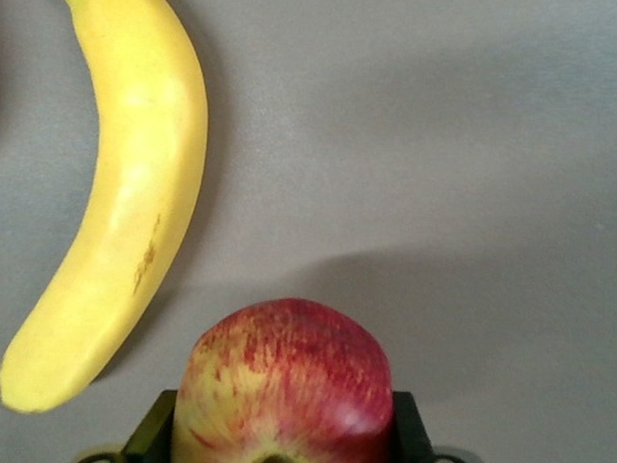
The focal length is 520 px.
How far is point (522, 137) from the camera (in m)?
0.207
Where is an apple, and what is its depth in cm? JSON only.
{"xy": [282, 412], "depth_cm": 13.1}
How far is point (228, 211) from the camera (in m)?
0.222
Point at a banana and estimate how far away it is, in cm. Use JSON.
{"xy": [133, 39], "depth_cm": 18.0}
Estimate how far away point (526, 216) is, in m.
0.213
